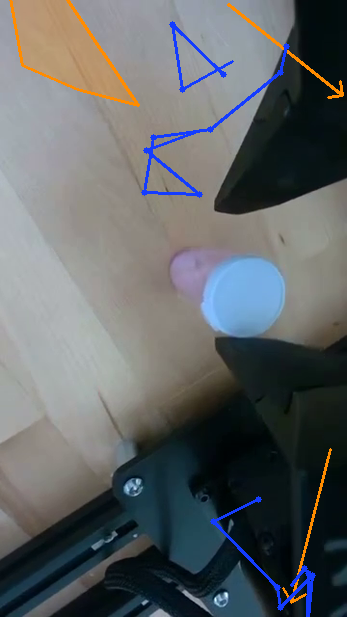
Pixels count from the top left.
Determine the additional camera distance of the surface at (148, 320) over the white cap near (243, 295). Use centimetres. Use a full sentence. The surface at (148, 320) is more remote from the camera than the white cap near (243, 295) by 6.7 cm.
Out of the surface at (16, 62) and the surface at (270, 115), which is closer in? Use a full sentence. Out of the surface at (16, 62) and the surface at (270, 115), closest to the camera is the surface at (270, 115).
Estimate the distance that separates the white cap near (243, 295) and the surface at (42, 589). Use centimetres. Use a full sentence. As the crow flies, the white cap near (243, 295) to the surface at (42, 589) is 18.9 cm.
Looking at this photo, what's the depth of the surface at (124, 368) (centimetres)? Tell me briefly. The surface at (124, 368) is at a depth of 16.1 cm.
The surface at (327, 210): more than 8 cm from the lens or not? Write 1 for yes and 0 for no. 1
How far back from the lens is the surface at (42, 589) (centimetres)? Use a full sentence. The surface at (42, 589) lies at roughly 16.1 cm from the camera.
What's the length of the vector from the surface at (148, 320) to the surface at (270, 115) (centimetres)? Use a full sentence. A straight line from the surface at (148, 320) to the surface at (270, 115) would be 10.9 cm long.
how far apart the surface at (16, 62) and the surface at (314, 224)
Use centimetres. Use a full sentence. The Euclidean distance from the surface at (16, 62) to the surface at (314, 224) measures 15.3 cm.
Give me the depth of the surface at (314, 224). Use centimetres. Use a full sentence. Seen from the camera, the surface at (314, 224) lies at a depth of 16.9 cm.
